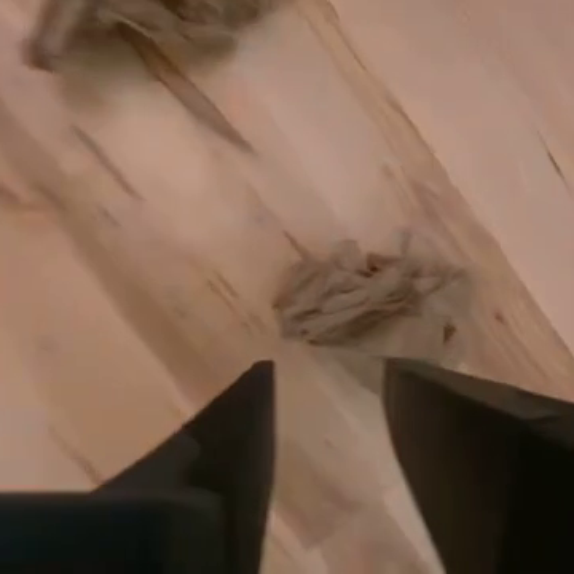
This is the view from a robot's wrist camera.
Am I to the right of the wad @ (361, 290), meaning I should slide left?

No

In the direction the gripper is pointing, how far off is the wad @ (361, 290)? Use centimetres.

About 9.1 cm

